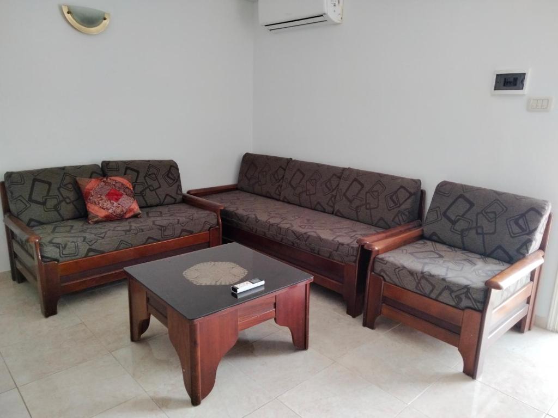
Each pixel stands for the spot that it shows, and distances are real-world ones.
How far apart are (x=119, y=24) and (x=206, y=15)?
0.87 meters

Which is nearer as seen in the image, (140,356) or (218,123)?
(140,356)

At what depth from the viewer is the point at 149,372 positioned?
6.72 feet

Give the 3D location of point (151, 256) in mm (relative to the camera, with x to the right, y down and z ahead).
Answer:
(-938, 347, 2988)

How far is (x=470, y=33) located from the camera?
8.62ft

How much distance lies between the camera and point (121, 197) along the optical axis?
3.07 m

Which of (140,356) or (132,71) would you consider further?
(132,71)

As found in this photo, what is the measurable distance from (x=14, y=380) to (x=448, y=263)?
2.33 metres

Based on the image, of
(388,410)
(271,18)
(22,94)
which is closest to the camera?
(388,410)

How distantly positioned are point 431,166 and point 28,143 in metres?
2.97

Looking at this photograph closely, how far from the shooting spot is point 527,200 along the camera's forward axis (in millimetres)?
2375

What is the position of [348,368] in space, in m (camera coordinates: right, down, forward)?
(0.36, 0.84, 2.12)

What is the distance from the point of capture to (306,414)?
1.79m

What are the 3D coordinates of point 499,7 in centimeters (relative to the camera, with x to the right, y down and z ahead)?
(135, -123, 248)

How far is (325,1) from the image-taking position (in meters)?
3.14

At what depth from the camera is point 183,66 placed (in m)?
3.74

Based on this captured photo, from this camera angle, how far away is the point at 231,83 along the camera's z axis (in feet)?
13.5

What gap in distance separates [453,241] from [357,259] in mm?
619

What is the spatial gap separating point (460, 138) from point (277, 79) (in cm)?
192

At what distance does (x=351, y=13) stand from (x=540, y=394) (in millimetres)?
2873

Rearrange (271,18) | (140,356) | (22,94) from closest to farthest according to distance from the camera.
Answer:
(140,356), (22,94), (271,18)

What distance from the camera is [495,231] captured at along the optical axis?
2.41 metres

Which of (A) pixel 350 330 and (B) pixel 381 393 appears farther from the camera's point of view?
(A) pixel 350 330
